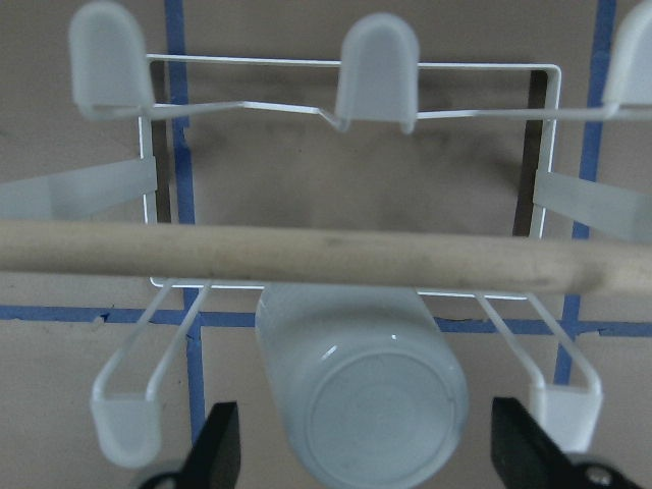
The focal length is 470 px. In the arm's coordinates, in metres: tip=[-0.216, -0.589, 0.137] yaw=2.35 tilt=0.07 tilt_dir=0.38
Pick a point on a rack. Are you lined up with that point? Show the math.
Rack: pixel (378, 61)
Going straight down, the gripper lands at: (362, 415)
Error right in the image ≈ 0.004 m
Error up in the image ≈ 0.109 m
Image right, in the arm's axes = (cos(yaw), sin(yaw)) = (cos(2.35), sin(2.35)) = (-0.703, 0.711)
Image up, in the arm's axes = (-sin(yaw), cos(yaw)) = (-0.711, -0.703)
Move = error right * image right + error up * image up = 0.004 * (-0.703, 0.711) + 0.109 * (-0.711, -0.703) = (-0.080, -0.074) m
Target = tip + move = (-0.216, -0.589) + (-0.080, -0.074) = (-0.296, -0.663) m
Length of the move = sqrt((-0.080)^2 + (-0.074)^2) = 0.109 m
Lined up (within 0.02 m)? 0.109 >= 0.02, so no
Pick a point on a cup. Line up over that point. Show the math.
Cup: pixel (361, 402)
Going straight down, the gripper lands at: (362, 415)
Error right in the image ≈ -0.002 m
Error up in the image ≈ 0.016 m
Image right, in the arm's axes = (cos(yaw), sin(yaw)) = (cos(2.35), sin(2.35)) = (-0.703, 0.711)
Image up, in the arm's axes = (-sin(yaw), cos(yaw)) = (-0.711, -0.703)
Move = error right * image right + error up * image up = -0.002 * (-0.703, 0.711) + 0.016 * (-0.711, -0.703) = (-0.010, -0.013) m
Target = tip + move = (-0.216, -0.589) + (-0.010, -0.013) = (-0.226, -0.602) m
Length of the move = sqrt((-0.010)^2 + (-0.013)^2) = 0.016 m
Lined up to begin with (within 0.02 m)? 0.016 < 0.02, so yes
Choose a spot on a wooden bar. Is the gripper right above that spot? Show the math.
Wooden bar: pixel (305, 255)
Going straight down, the gripper lands at: (362, 415)
Error right in the image ≈ -0.015 m
Error up in the image ≈ 0.064 m
Image right, in the arm's axes = (cos(yaw), sin(yaw)) = (cos(2.35), sin(2.35)) = (-0.703, 0.711)
Image up, in the arm's axes = (-sin(yaw), cos(yaw)) = (-0.711, -0.703)
Move = error right * image right + error up * image up = -0.015 * (-0.703, 0.711) + 0.064 * (-0.711, -0.703) = (-0.035, -0.056) m
Target = tip + move = (-0.216, -0.589) + (-0.035, -0.056) = (-0.251, -0.645) m
Length of the move = sqrt((-0.035)^2 + (-0.056)^2) = 0.066 m
Lined up (within 0.02 m)? 0.066 >= 0.02, so no
